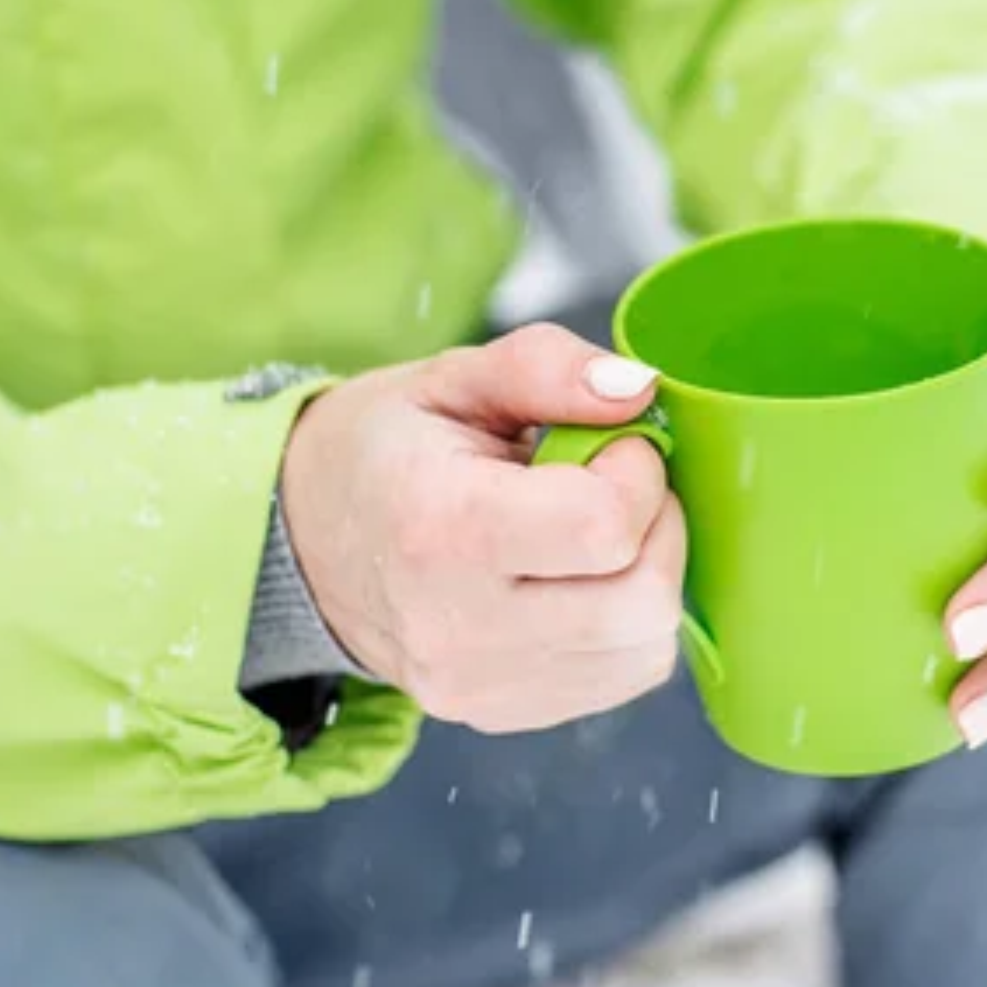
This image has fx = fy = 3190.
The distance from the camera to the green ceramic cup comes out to 61.5 centimetres.
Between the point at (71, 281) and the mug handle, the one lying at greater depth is the point at (71, 281).
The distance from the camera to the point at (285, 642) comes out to 67.3 centimetres.
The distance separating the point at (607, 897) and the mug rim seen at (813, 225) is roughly 24.4 centimetres.
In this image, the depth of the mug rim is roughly 66.5 centimetres.
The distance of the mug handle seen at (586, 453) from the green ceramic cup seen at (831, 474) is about 4.8 centimetres.
